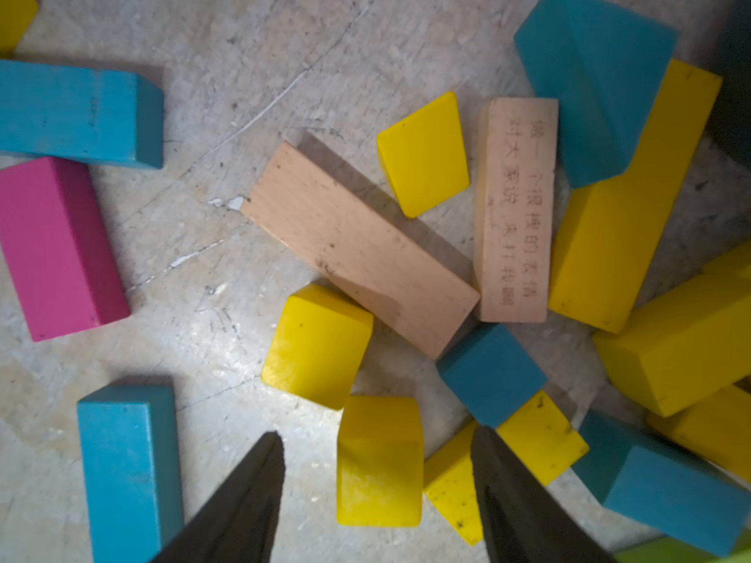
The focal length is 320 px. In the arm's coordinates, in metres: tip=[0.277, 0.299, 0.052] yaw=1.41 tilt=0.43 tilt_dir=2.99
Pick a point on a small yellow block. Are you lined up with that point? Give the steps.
Small yellow block: at (379, 458)
Where the gripper would land: (375, 431)
Gap right in the image ≈ 0.001 m
Gap up in the image ≈ -0.008 m
Image right, in the arm's axes = (cos(yaw), sin(yaw)) = (cos(1.41), sin(1.41)) = (0.160, 0.987)
Image up, in the arm's axes = (-sin(yaw), cos(yaw)) = (-0.987, 0.160)
Move = gap right × image right + gap up × image up = 0.001 × (0.160, 0.987) + (-0.008) × (-0.987, 0.160) = (0.008, 0.000) m
New position = tip + move = (0.277, 0.299) + (0.008, 0.000) = (0.285, 0.299) m
Length of the move = √(0.008² + 0.000²) = 0.008 m
Lined up (within 0.02 m)? 0.008 < 0.02, so yes
